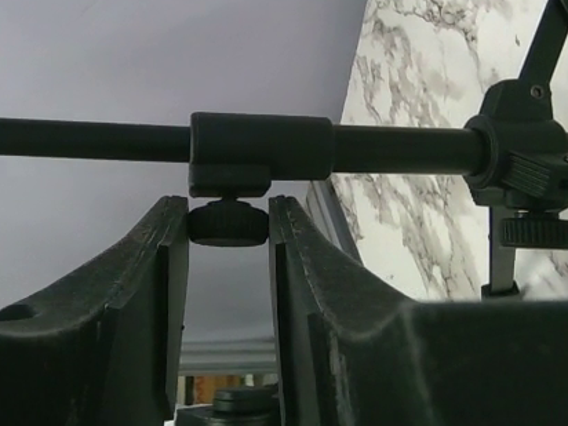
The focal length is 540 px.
Which is horizontally closer to the image's right edge, the tube or the knob?
The knob

Knock the knob into the tube: which way does the tube go on camera, right or left?
Left

If you swept your eyes down from the top edge of the picture, which of the knob or the tube would you come to first?
The tube

